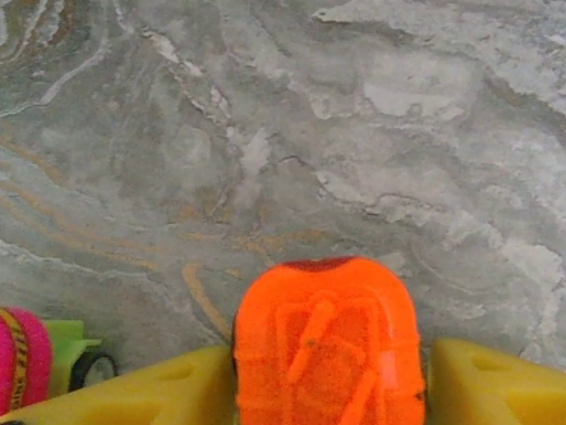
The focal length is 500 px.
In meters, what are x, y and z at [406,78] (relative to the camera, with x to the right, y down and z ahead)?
(0.026, -0.028, 0.102)

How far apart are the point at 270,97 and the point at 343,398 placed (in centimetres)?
6.2

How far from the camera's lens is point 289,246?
0.337ft

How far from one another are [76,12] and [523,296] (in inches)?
4.52

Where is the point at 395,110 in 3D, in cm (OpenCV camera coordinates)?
(2.4, -2.1, 10.2)

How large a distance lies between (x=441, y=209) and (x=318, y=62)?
0.133 feet

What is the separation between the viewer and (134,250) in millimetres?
107

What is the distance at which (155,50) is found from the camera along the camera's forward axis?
111 millimetres

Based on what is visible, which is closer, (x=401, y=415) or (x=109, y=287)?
(x=401, y=415)

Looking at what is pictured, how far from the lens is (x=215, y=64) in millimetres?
109

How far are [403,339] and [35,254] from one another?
3.14 inches

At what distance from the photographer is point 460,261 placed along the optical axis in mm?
97

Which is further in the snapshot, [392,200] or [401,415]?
[392,200]

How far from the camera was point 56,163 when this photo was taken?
11.2 cm

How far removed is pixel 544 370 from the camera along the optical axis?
7.5 centimetres

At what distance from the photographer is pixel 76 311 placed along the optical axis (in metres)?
0.108

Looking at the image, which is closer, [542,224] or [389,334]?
[389,334]

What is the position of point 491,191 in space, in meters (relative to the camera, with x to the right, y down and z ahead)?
(0.042, -0.004, 0.097)

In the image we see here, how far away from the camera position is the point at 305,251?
10.2 cm

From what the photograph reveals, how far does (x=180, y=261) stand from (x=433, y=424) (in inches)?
2.27
